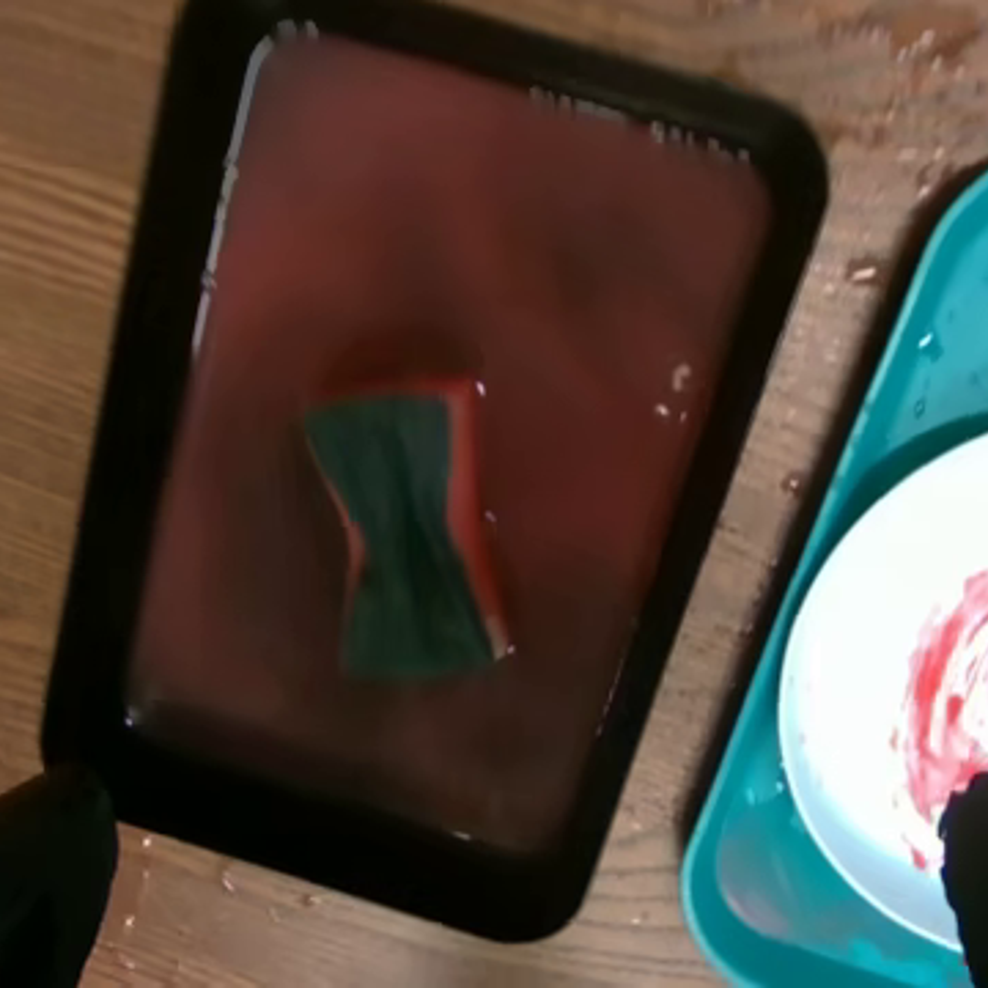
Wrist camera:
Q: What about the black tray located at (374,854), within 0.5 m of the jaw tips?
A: yep
